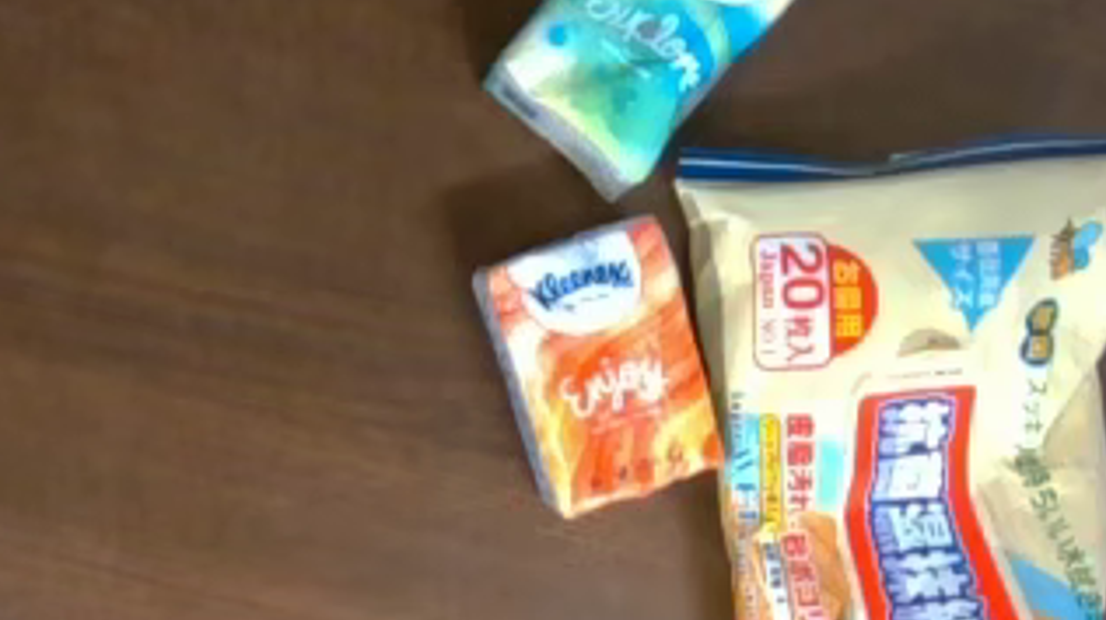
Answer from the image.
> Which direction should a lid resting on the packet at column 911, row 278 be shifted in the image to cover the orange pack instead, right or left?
left
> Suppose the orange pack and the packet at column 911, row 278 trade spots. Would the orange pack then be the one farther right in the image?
yes
